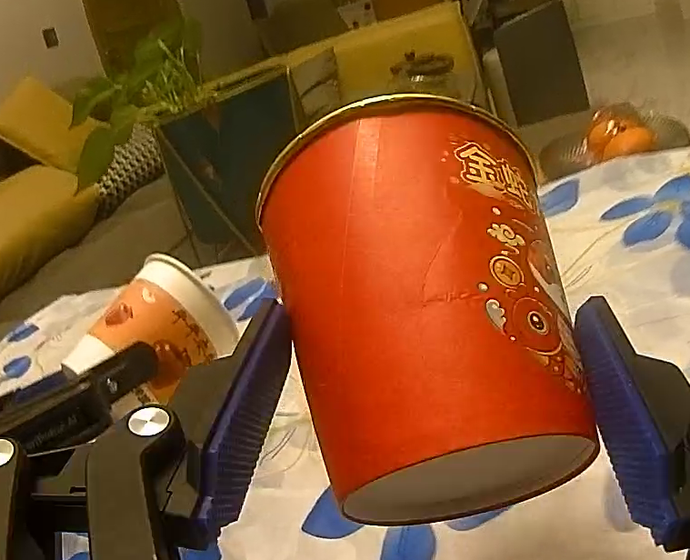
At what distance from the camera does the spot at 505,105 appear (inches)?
about 74.3 inches

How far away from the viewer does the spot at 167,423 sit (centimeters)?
about 8.2 centimeters

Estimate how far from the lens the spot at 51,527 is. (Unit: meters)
about 0.075 meters

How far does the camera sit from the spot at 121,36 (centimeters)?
about 266.2 centimeters

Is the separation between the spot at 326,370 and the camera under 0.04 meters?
no

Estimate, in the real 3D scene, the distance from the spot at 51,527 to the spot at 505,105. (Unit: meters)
about 2.026 meters

